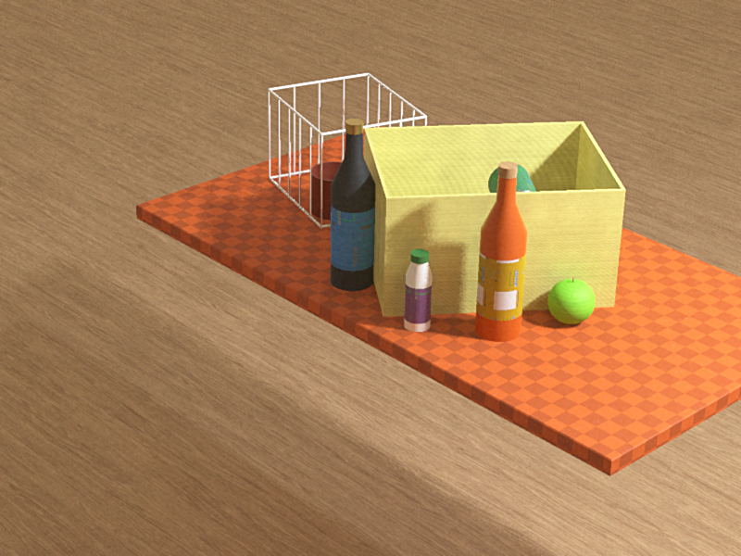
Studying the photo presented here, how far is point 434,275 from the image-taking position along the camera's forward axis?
2.812 metres

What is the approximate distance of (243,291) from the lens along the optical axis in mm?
4547

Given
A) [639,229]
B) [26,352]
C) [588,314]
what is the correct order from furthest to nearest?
[639,229] → [26,352] → [588,314]

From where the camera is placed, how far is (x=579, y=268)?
2.839 m

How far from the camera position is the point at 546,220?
278.9 centimetres

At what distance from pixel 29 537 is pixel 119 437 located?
413 millimetres

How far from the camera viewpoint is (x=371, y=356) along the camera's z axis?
4251mm

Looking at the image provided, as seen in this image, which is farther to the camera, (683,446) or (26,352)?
(26,352)

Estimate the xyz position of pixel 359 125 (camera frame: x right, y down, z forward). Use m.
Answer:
(-0.018, -0.254, 2.799)

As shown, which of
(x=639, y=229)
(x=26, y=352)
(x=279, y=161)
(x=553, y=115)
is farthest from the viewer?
(x=553, y=115)

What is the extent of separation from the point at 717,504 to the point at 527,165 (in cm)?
106.5

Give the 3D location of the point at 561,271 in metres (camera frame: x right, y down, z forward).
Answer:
(0.323, -0.012, 2.838)

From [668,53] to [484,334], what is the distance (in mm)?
3769

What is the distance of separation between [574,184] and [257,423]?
47.01 inches

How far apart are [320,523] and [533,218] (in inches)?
43.55

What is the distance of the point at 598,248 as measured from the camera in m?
2.827

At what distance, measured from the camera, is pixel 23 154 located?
5340mm

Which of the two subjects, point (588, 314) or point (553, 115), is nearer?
point (588, 314)

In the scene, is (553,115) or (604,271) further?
(553,115)

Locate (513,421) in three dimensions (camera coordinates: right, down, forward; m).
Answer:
(0.221, 0.221, 2.596)

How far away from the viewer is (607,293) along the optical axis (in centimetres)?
286.9

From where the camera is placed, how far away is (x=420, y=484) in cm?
375.1

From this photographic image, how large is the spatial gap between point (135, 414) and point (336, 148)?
3.028 feet
